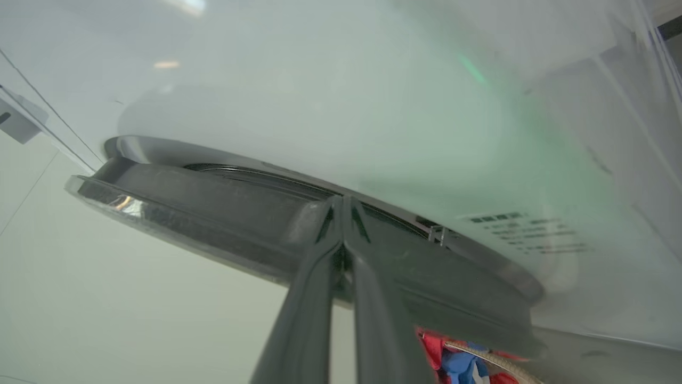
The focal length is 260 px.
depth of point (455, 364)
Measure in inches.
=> 19.0
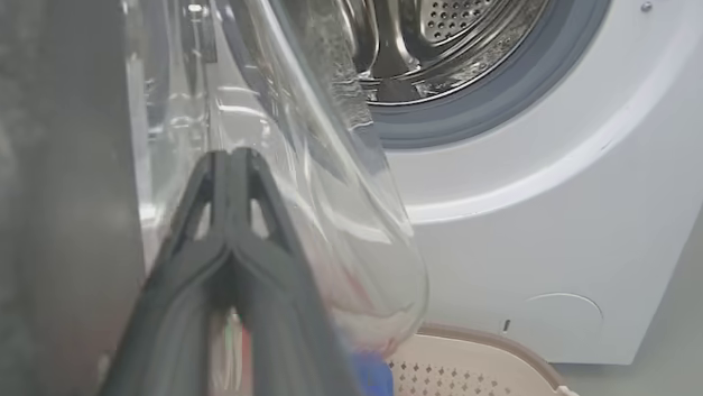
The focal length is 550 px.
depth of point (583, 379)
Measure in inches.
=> 29.9
